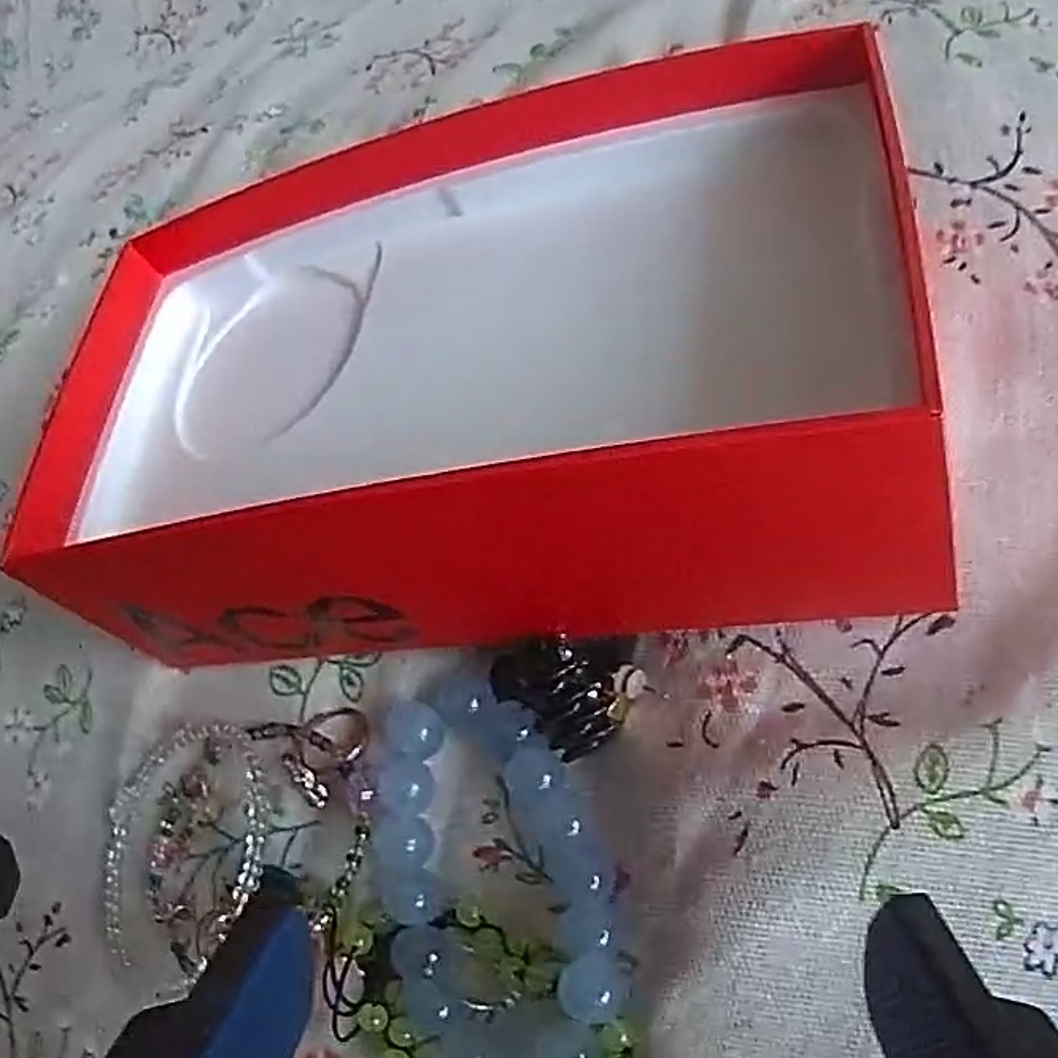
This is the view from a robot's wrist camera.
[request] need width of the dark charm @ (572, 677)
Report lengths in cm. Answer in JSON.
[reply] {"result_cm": 2.6}
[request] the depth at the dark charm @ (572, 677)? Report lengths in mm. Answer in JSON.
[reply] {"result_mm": 182}
